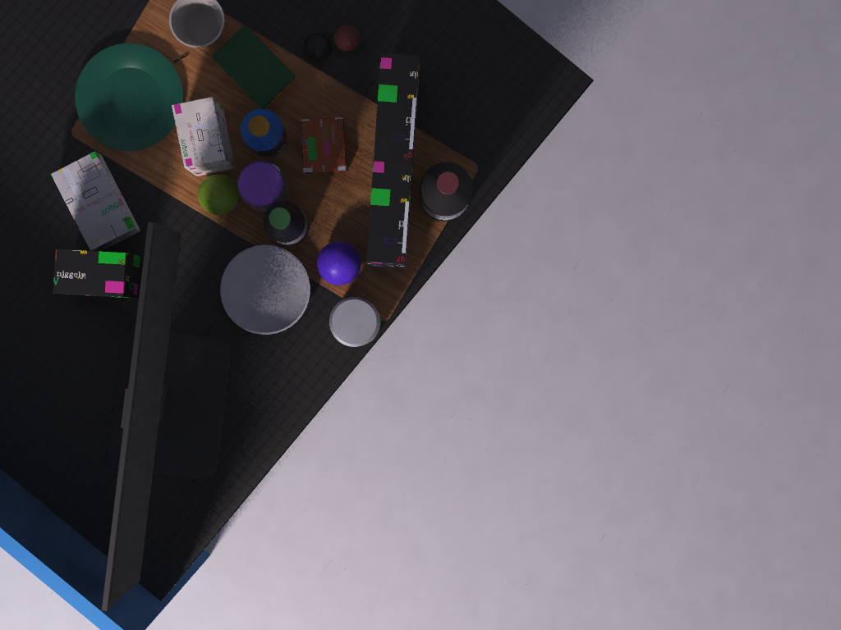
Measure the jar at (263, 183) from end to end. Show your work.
Physical span ~ 7.0 cm
Endpoints: (240, 196), (282, 174)
Span in the image = sqrt((282 - 240)**2 + (196 - 174)**2) = 47 px
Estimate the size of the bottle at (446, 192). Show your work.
Physical span ~ 7.5 cm
Endpoints: (421, 179), (468, 203)
Span in the image = sqrt((468 - 421)**2 + (203 - 179)**2) = 53 px
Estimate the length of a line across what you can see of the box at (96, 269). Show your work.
Physical span ~ 6.4 cm
Endpoints: (95, 295), (98, 251)
Span in the image = sqrt((98 - 95)**2 + (295 - 251)**2) = 44 px
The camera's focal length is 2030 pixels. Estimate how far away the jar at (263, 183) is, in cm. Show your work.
Distance = focal length * physical span / span in the image = 2030 * 7.0 / 47 = 302.3 cm
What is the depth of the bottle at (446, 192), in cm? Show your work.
Distance = focal length * physical span / span in the image = 2030 * 7.5 / 53 = 287.3 cm
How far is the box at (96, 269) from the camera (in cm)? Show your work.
Distance = focal length * physical span / span in the image = 2030 * 6.4 / 44 = 295.3 cm
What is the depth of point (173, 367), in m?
3.081
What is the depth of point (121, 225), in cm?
302.3
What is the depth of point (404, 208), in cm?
288.3
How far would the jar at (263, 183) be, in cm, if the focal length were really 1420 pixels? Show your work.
Distance = focal length * physical span / span in the image = 1420 * 7.0 / 47 = 211.5 cm
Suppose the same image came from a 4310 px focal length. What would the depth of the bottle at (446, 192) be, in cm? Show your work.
Distance = focal length * physical span / span in the image = 4310 * 7.5 / 53 = 609.9 cm
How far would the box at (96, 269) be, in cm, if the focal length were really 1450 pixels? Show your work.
Distance = focal length * physical span / span in the image = 1450 * 6.4 / 44 = 210.9 cm
